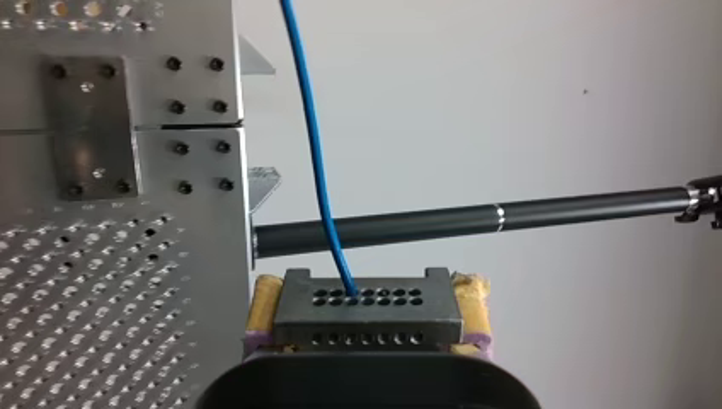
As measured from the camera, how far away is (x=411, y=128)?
3.883 feet

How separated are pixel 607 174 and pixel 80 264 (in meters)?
1.33

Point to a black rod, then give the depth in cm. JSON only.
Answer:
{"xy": [477, 220], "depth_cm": 51.9}

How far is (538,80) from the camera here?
124.9cm

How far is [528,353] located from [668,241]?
539 millimetres

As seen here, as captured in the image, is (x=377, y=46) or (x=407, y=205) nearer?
(x=377, y=46)

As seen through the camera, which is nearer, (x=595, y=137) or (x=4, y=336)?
(x=4, y=336)

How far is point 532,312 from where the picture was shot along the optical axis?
1449 millimetres

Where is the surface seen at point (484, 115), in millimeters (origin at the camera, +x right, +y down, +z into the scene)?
(290, -249, 1229)

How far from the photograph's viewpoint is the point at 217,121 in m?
0.39

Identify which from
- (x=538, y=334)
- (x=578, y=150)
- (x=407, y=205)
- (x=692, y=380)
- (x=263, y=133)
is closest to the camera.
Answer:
(x=263, y=133)

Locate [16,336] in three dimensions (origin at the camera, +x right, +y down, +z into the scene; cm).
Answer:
(-26.1, 8.8, 38.7)

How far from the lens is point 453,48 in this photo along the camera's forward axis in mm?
1161

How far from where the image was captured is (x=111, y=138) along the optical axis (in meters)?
0.37

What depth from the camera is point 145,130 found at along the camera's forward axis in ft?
1.23

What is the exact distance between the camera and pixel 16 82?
0.34m

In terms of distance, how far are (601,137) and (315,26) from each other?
80.0 cm

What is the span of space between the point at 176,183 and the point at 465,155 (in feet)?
3.10

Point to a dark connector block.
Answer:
(366, 311)
